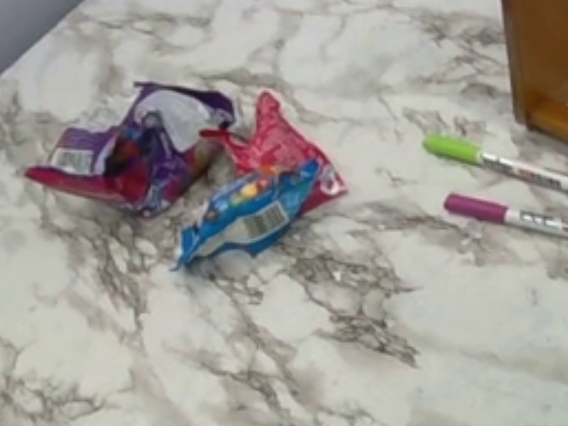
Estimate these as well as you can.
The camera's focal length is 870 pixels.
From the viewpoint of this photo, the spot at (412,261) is 22.9 inches away.
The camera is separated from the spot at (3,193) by 29.8 inches.
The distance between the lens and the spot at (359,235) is 24.0 inches.
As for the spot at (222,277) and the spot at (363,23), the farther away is the spot at (363,23).
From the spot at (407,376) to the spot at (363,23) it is 13.3 inches.
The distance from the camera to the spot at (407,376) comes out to 20.8 inches.
